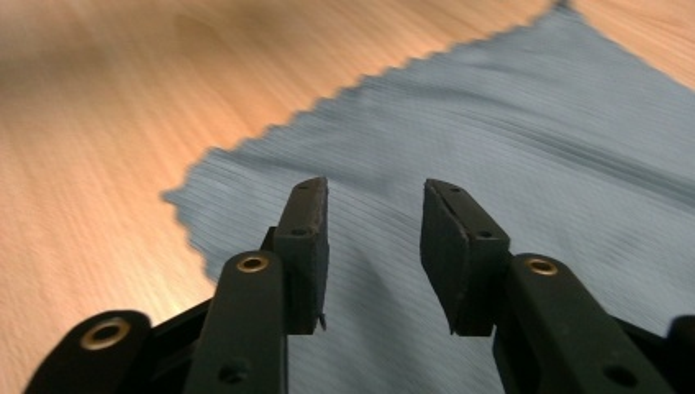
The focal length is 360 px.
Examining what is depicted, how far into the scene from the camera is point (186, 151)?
0.16 m

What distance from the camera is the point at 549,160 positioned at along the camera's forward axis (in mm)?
155

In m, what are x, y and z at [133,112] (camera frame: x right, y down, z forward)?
(-0.102, -0.040, 0.170)

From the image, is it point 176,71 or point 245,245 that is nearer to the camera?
point 245,245

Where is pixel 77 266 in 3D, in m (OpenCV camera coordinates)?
(-0.102, 0.026, 0.134)

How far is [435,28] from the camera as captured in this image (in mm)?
201

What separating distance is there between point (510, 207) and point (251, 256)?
113mm

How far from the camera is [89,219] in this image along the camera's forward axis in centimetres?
14.3

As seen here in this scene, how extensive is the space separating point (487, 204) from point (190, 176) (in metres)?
0.12

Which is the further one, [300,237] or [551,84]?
[551,84]

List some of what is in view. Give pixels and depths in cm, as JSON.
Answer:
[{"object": "cloth", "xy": [507, 123], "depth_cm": 16.7}]

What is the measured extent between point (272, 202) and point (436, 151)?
2.96 inches

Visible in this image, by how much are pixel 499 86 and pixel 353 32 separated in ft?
0.28

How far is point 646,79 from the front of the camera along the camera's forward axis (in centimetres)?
18.2

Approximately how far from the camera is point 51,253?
0.14m

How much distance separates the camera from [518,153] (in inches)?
6.20

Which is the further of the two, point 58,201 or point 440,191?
point 58,201

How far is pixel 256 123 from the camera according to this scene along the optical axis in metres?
0.17
